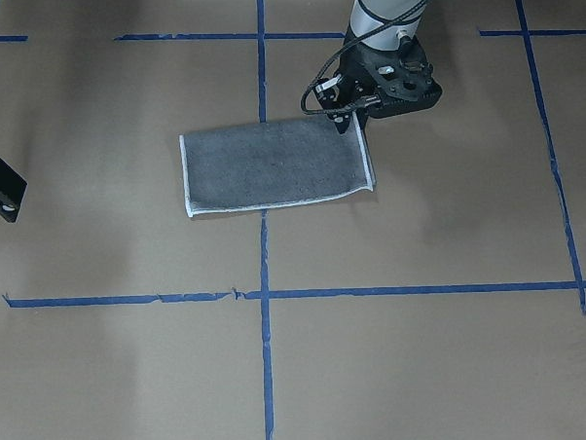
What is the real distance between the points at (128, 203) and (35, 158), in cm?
14.2
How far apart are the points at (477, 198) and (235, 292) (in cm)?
34.6
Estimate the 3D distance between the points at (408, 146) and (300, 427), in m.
0.401
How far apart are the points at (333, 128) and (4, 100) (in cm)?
45.6
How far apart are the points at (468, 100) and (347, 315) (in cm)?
36.8
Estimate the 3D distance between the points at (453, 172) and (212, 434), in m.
0.460
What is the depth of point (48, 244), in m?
0.847
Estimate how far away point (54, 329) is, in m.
0.808
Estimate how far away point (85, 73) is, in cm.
96.0
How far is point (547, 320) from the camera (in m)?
0.838
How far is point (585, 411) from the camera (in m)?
0.791
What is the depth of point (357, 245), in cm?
86.4
